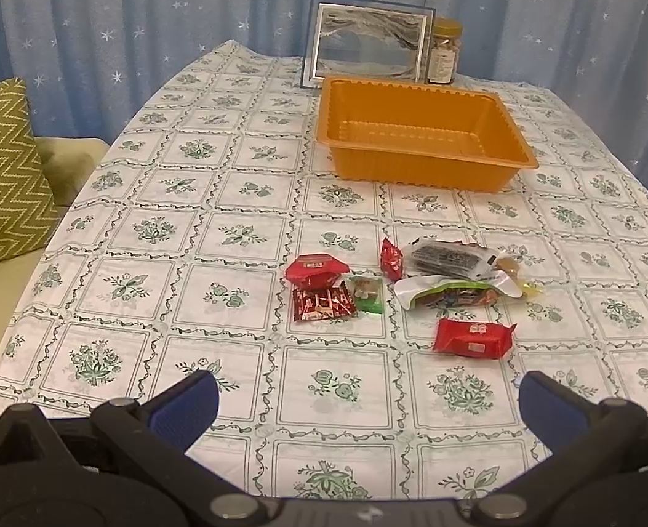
Query: the depth at the surface at (x=469, y=375)? Use a full sentence.
Result: The distance from the camera to the surface at (x=469, y=375) is 35.7 centimetres.
Query: the depth at the surface at (x=188, y=87)? Use a full sentence.
Result: The distance from the camera to the surface at (x=188, y=87) is 76.6 centimetres.
Query: the depth at the surface at (x=86, y=231)? Use a full sentence.
Result: The distance from the camera to the surface at (x=86, y=231) is 46.7 centimetres.
